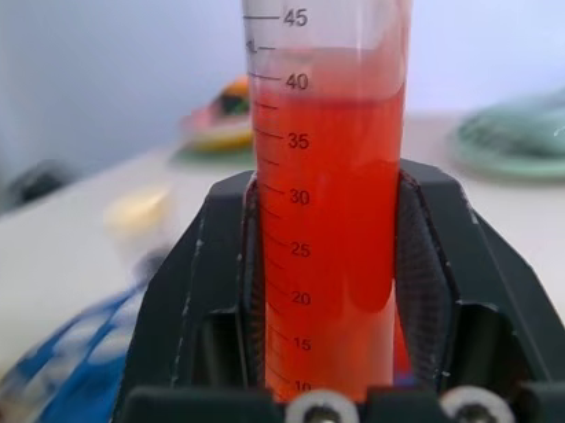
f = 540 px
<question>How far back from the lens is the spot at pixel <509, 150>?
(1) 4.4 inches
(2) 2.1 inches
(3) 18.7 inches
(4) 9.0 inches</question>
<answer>(3)</answer>
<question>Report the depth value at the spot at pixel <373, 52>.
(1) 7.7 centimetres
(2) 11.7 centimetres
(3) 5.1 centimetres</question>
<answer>(1)</answer>
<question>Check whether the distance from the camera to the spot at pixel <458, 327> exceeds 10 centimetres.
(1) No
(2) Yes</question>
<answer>(1)</answer>
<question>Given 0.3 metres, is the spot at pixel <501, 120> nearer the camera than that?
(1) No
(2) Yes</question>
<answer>(1)</answer>
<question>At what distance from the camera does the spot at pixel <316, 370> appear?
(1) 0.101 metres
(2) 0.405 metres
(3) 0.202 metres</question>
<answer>(1)</answer>
